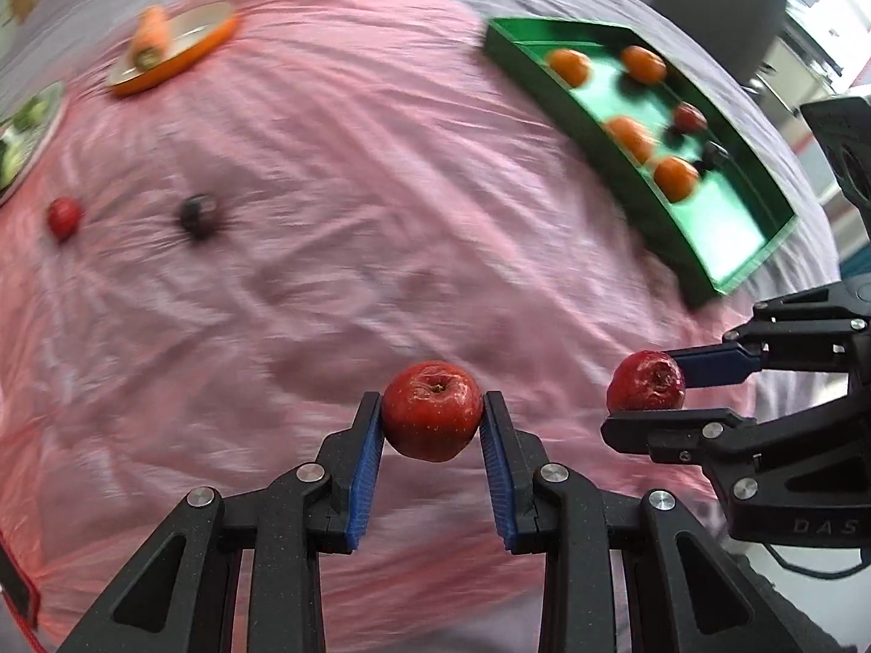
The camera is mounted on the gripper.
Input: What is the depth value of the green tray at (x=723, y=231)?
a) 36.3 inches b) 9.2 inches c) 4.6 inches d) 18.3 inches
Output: b) 9.2 inches
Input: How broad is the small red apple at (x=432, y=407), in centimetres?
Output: 2.9 centimetres
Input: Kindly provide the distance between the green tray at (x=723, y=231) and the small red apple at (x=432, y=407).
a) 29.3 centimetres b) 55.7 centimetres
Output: a) 29.3 centimetres
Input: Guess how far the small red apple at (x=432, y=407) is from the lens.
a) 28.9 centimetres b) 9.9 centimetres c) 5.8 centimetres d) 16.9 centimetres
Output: b) 9.9 centimetres
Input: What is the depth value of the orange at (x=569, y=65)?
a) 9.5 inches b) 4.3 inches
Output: a) 9.5 inches
